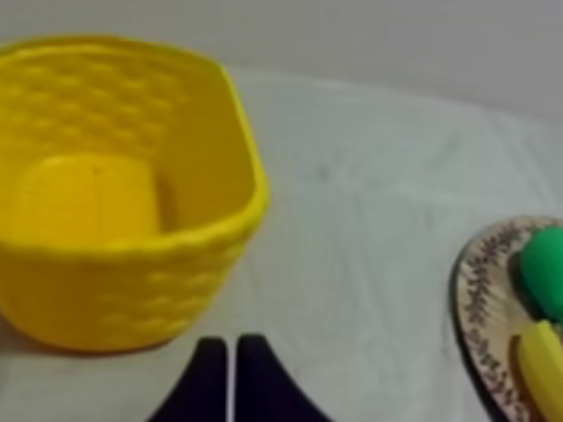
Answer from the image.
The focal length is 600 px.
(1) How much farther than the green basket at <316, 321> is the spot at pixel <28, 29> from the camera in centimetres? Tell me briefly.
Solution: I can't see the green basket here.
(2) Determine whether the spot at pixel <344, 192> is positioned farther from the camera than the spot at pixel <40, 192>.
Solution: yes
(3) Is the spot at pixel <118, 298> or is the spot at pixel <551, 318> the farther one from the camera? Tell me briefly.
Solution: It would be the spot at pixel <551, 318>.
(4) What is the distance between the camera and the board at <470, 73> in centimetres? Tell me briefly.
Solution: The camera can't see the board from here.
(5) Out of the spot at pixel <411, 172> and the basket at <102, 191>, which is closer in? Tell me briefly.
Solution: The basket at <102, 191> is nearer.
